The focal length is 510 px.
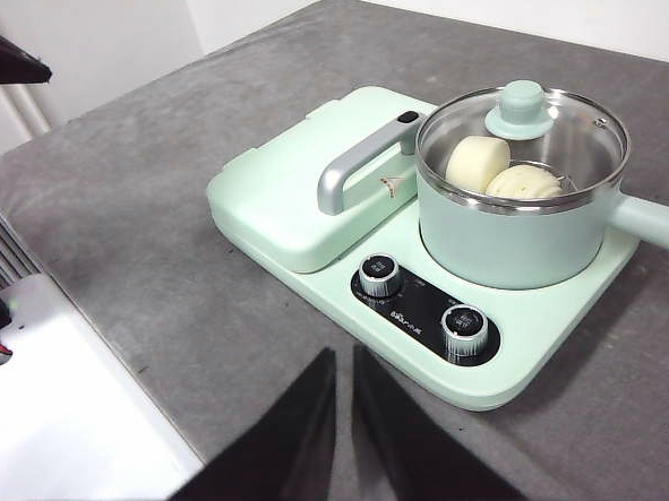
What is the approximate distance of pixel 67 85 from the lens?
1.48m

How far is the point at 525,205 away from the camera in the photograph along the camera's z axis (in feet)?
1.14

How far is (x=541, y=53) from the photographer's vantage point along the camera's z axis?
2.579 ft

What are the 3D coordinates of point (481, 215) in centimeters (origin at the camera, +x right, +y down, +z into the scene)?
(10.5, -2.5, 36.4)

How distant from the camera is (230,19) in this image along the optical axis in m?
1.48

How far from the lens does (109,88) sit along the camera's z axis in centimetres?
155.6

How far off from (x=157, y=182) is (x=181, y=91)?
267 mm

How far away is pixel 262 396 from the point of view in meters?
0.43

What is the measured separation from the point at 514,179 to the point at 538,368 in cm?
14.5

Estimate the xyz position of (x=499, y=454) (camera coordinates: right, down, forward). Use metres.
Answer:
(0.119, 0.147, 0.371)

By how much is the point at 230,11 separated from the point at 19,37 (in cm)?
55.4

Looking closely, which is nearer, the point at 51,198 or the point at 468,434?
the point at 468,434

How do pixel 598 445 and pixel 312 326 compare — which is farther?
pixel 312 326

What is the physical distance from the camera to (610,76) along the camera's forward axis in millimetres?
708

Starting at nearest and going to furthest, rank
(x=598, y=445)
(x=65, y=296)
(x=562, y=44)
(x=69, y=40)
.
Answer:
(x=598, y=445) → (x=65, y=296) → (x=562, y=44) → (x=69, y=40)

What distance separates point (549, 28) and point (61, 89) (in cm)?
130.5

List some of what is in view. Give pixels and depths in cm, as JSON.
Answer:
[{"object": "small steamer", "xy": [504, 244], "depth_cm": 37.5}, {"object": "flat grill plate", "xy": [288, 199], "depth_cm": 47.7}]

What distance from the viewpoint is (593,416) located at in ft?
1.25
